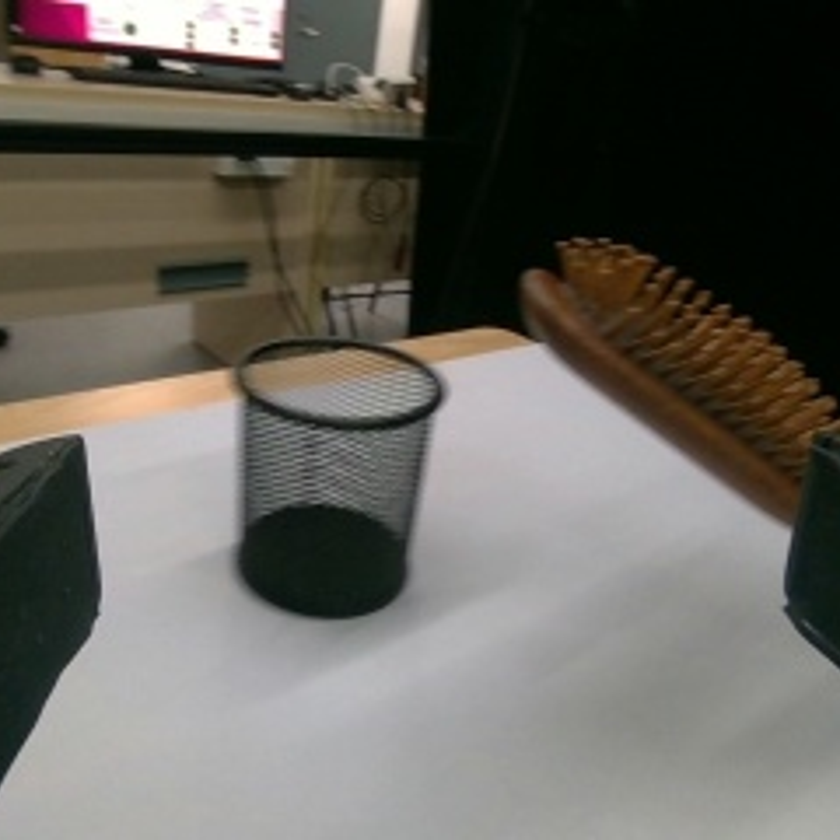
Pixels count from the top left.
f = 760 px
> Would you mind estimating how wide the cup at (344,397) is? Measure in metres. Reply in plain English.
The real width of the cup at (344,397) is roughly 0.074 meters.
